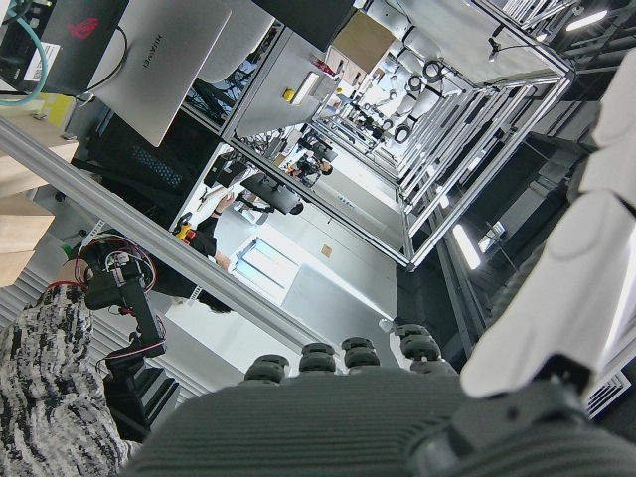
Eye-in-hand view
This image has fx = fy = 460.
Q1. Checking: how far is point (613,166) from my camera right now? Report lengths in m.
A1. Close to 0.132 m.

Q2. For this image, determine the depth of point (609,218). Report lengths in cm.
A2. About 12.6 cm from the camera.

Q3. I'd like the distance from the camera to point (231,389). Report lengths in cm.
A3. It's 13.8 cm away.

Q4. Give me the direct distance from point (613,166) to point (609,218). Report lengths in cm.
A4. The distance is about 1.7 cm.

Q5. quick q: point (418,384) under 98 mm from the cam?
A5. No.

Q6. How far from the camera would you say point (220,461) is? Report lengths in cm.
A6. It's 12.2 cm away.

